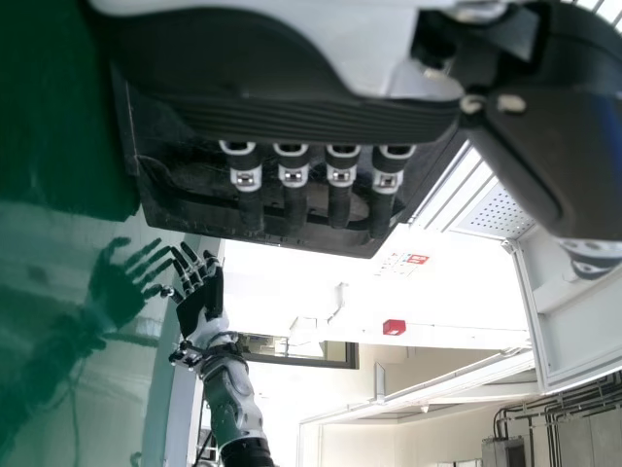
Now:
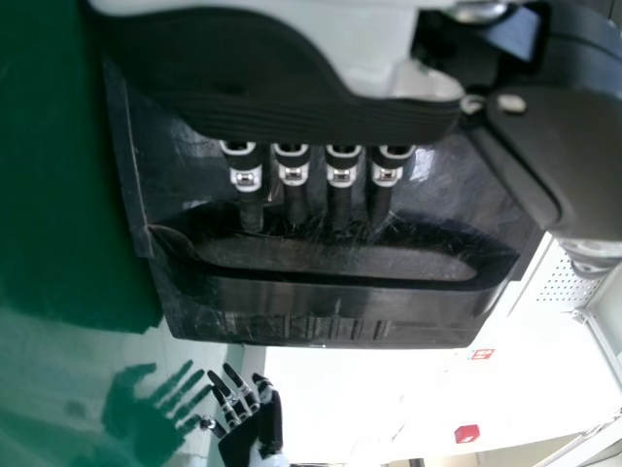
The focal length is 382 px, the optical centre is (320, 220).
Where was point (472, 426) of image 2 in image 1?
[400, 321]
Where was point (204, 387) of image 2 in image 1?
[167, 260]
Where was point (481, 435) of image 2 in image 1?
[406, 331]
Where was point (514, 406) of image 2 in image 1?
[440, 311]
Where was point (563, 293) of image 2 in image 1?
[497, 222]
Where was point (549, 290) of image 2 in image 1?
[484, 217]
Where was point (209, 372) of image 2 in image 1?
[172, 248]
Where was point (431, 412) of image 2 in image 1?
[364, 301]
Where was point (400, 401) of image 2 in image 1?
[339, 287]
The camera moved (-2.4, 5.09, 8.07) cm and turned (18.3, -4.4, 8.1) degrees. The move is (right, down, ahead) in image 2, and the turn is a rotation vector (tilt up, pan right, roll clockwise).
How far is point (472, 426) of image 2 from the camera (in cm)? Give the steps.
Same point in image 1: (400, 321)
Lens distortion: too large to triangulate
Depth ≈ 106.0 cm
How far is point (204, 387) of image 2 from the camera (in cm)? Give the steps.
Same point in image 1: (167, 260)
Lens distortion: too large to triangulate
Depth ≈ 41.2 cm
